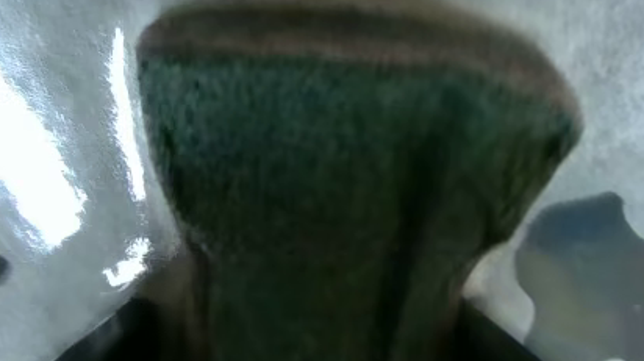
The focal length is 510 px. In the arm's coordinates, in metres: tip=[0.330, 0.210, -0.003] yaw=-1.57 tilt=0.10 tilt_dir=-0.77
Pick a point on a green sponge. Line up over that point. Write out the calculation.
Green sponge: at (363, 119)
Where the gripper would land: (295, 317)
Error right in the picture ≈ 0.007 m
Error up in the picture ≈ 0.045 m
Picture right, in the arm's axes = (cos(yaw), sin(yaw)) = (cos(-1.57), sin(-1.57)) = (0.001, -1.000)
Picture up, in the arm's axes = (-sin(yaw), cos(yaw)) = (1.000, 0.001)
Move = error right × picture right + error up × picture up = 0.007 × (0.001, -1.000) + 0.045 × (1.000, 0.001) = (0.045, -0.007) m
New position = tip + move = (0.330, 0.210) + (0.045, -0.007) = (0.375, 0.203) m
Length of the move = √(0.045² + (-0.007)²) = 0.046 m
Lined up before moving (within 0.02 m)? 0.046 ≥ 0.02, so no
